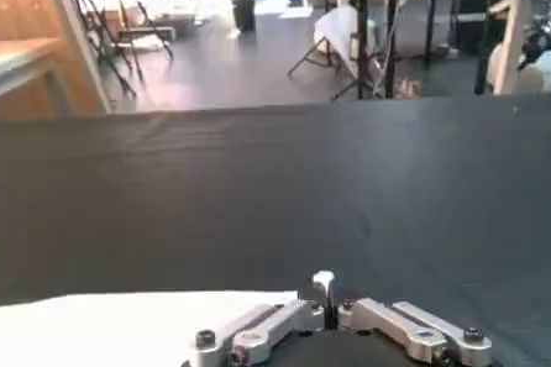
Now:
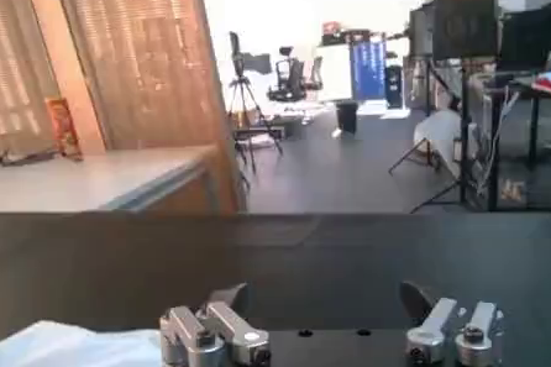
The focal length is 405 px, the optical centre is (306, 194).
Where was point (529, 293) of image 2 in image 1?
[393, 186]
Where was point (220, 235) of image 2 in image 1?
[25, 144]
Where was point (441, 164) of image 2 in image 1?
[341, 65]
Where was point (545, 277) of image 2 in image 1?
[413, 166]
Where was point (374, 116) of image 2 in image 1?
[274, 15]
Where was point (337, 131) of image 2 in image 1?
[234, 32]
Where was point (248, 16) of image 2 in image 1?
out of view
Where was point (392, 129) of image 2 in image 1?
[292, 29]
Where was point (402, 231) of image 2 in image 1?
[258, 124]
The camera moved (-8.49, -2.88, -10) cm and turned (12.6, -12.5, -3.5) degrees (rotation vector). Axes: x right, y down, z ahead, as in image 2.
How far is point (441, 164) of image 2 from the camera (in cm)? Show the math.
In image 1: (341, 65)
Lens distortion: small
Without the rotation = (341, 65) rotated by (-12.6, 12.5, 3.5) degrees = (435, 160)
Shift in x = 435 - 441 = -6 px, too small to triangulate
Estimated depth ~ 357.0 cm
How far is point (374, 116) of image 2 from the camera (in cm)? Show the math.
In image 1: (274, 15)
Lens distortion: small
Without the rotation = (274, 15) rotated by (-12.6, 12.5, 3.5) degrees = (370, 114)
Shift in x = 370 - 374 = -4 px, too small to triangulate
Estimated depth ~ 623.8 cm
